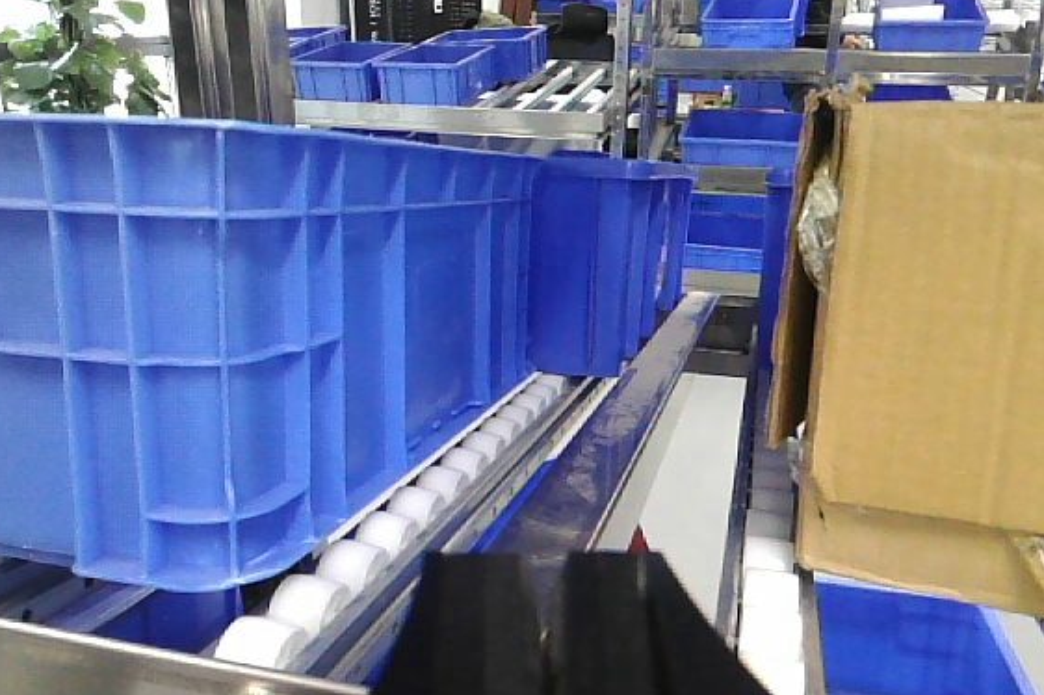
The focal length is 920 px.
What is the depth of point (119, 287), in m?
0.350
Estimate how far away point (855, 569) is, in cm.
42.8
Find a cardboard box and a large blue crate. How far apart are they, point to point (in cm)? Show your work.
Cardboard box: pixel (957, 372), depth: about 39.2 cm
Large blue crate: pixel (218, 324), depth: about 35.1 cm
Offset in the image plane: about 29.9 cm
Depth offset = 39.2 - 35.1 = 4.1 cm
Distance = sqrt(offset in the image plane^2 + depth offset^2) = sqrt(29.9^2 + 4.1^2) = 30.2 cm
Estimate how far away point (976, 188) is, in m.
0.382
